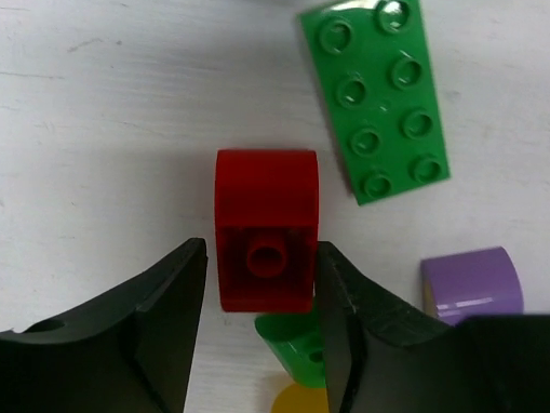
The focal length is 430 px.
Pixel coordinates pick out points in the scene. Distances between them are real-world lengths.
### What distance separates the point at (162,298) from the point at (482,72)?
It comes to 11.4 centimetres.

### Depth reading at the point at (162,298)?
Depth: 9.7 centimetres.

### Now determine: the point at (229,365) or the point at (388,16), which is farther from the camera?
The point at (229,365) lies farther out.

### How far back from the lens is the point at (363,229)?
About 15.7 centimetres.

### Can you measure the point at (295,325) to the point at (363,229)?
Approximately 4.5 centimetres.

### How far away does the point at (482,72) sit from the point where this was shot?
Around 13.0 centimetres.

